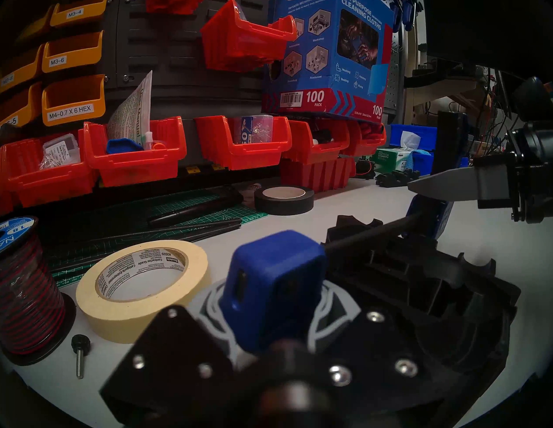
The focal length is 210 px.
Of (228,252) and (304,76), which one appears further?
(304,76)

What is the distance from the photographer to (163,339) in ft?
0.208

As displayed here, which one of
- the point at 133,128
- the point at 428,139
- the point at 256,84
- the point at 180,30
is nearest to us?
the point at 133,128

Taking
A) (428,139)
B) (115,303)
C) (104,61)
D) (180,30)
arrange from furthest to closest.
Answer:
(428,139), (180,30), (104,61), (115,303)

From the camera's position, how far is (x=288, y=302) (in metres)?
0.078

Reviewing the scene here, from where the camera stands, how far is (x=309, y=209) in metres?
0.374

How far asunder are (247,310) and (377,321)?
46 mm

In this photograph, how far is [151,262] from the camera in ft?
0.691

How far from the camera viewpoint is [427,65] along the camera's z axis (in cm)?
85.7

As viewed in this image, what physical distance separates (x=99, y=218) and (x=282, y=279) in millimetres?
418

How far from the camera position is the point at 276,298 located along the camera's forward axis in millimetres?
73

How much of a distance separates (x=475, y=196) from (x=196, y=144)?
39.8 centimetres

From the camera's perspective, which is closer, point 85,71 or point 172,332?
point 172,332

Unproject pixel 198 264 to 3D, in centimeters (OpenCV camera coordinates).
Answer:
(-6.9, 4.5, 18.4)

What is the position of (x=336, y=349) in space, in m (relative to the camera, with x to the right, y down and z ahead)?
(0.018, 0.041, 0.061)

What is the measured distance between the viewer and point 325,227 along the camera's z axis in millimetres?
310

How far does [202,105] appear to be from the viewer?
404mm

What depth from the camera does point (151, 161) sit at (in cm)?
21.9

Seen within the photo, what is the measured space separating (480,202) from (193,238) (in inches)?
11.72

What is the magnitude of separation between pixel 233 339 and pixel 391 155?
715 mm

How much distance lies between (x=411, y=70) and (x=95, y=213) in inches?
52.44

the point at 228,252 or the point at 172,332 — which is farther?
the point at 228,252

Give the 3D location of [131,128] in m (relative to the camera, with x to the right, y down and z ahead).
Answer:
(-0.183, -0.108, 0.245)
